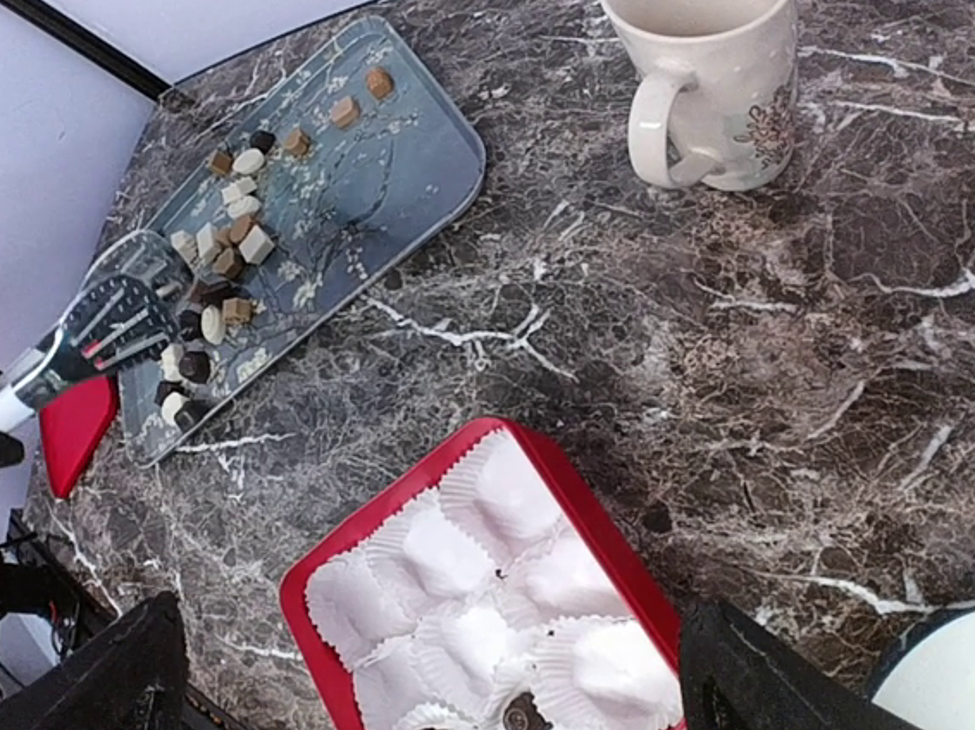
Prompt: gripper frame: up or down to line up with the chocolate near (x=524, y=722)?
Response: Down

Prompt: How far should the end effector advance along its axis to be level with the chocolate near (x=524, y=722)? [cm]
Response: 9.0 centimetres

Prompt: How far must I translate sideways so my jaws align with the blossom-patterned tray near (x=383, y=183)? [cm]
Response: Left: 3.9 centimetres

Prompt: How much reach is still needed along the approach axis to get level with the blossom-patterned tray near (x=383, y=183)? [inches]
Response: 16.1 inches

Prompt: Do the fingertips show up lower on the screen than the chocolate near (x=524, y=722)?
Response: No

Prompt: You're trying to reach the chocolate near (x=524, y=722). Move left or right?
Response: Right

